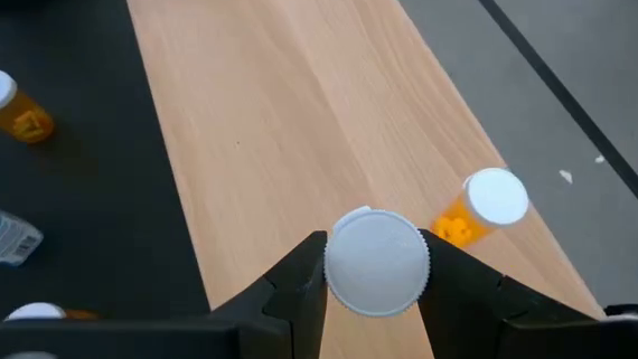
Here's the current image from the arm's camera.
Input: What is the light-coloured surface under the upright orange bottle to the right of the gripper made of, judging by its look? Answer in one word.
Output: Wood
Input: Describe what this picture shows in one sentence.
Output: A black gripper holds a white-capped bottle above a light wood-grain surface, with another orange pill bottle standing to the right and more bottles on a dark surface to the left.
Input: What depth would a depth sensor at the camera report for the surface at (617,238) in feet?
Output: ~4.0 ft
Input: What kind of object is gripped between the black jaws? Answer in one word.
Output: Bottle
Input: How far away does the surface at (419,114) sit from the point where this was shot in feet?
Output: ~0.8 ft
Input: What's the distance from my viewpoint to the white cap at (482,207) in feet?
Output: ~0.5 ft
Input: Does the white-capped medicine bottle at (376,262) fall at a range of less than 0.55 ft from the camera? True or false?
Output: true
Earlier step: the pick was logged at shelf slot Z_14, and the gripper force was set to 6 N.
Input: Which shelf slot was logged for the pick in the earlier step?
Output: Slot Z_14
